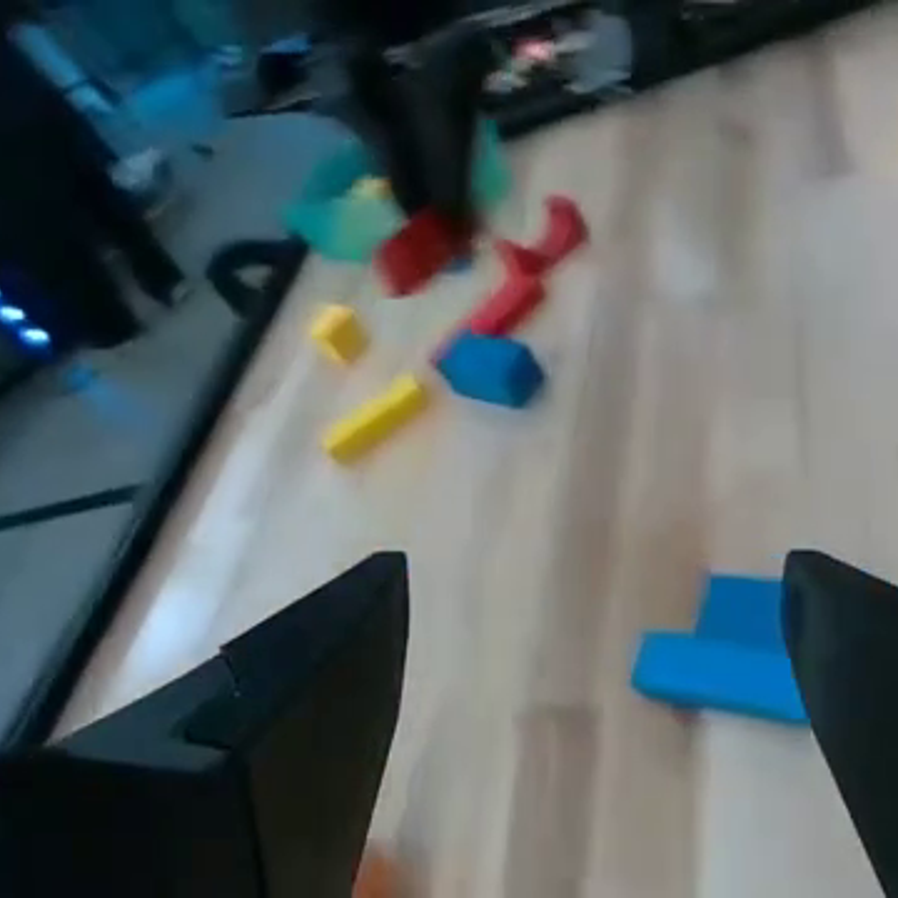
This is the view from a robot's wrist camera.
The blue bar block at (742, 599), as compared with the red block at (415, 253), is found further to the right in the image.
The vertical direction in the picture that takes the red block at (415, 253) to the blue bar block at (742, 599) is down.
